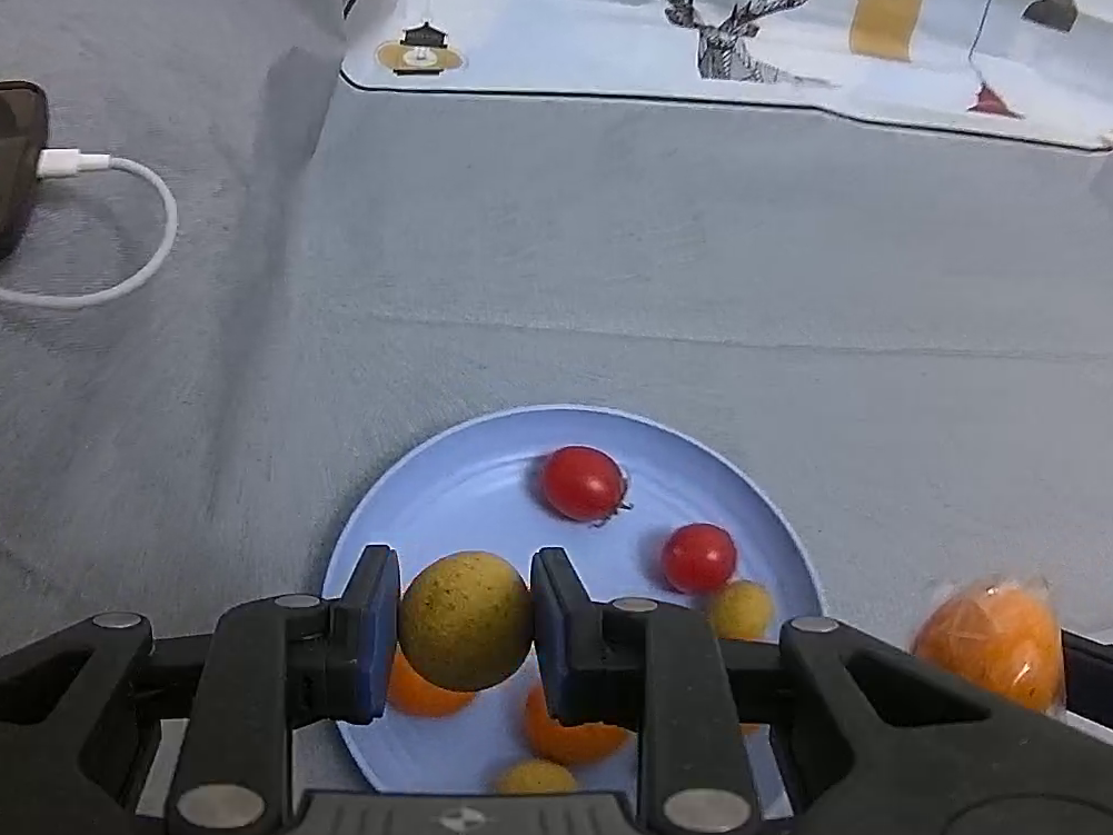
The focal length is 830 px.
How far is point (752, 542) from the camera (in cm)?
33.4
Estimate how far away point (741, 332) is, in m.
0.431
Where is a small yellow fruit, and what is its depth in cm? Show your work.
Pixel: (465, 608)
Edge pixels: (465, 552), (465, 691)
Apparent size = 691 - 552 = 139 px
Actual size ≈ 2.3 cm
Depth = focal length * actual size / apparent size = 830 * 2.3 / 139 = 13.7 cm
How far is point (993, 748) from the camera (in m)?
0.060
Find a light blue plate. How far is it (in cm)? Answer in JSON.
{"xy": [465, 488], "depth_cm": 34.4}
